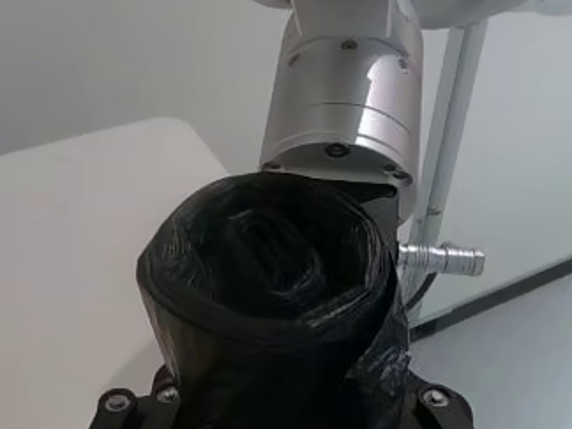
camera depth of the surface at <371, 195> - 8.8 inches
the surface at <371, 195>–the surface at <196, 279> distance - 4.5 inches
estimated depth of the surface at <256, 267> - 4.6 inches
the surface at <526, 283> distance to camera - 72.7 inches
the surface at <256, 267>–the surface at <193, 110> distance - 32.1 inches
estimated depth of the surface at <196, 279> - 4.6 inches
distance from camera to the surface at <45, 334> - 18.5 inches
